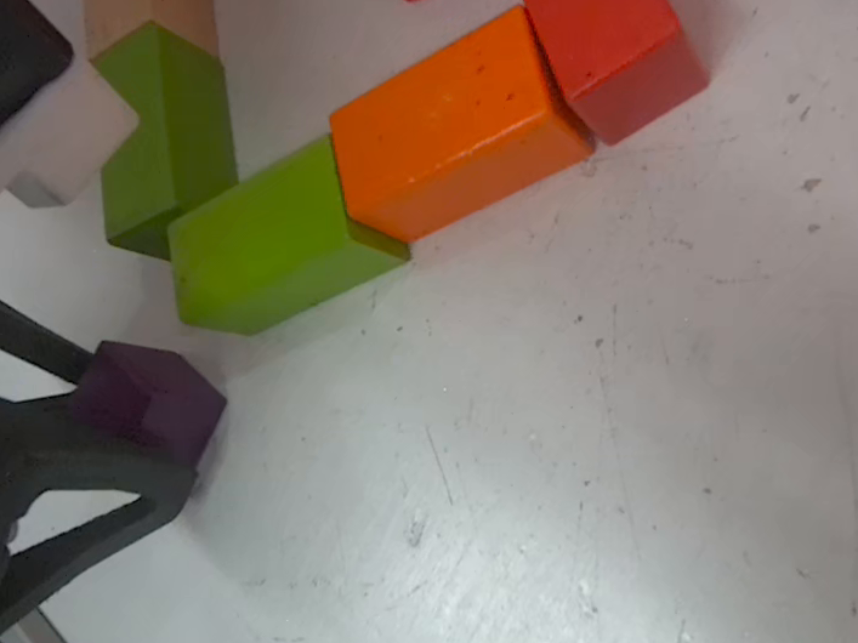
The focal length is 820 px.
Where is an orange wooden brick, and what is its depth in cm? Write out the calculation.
Position in the image: (465, 126)
Endpoints: (342, 188), (550, 83)
Apparent span = sqrt((550 - 342)^2 + (188 - 83)^2) = 233 px
True span ≈ 6.1 cm
Distance from the camera = focal length * true span / apparent span = 820 * 6.1 / 233 = 21.5 cm
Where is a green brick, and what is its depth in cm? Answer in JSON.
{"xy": [271, 248], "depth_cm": 22.4}
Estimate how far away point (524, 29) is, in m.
0.197
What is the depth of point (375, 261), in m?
0.228
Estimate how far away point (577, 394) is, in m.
0.206
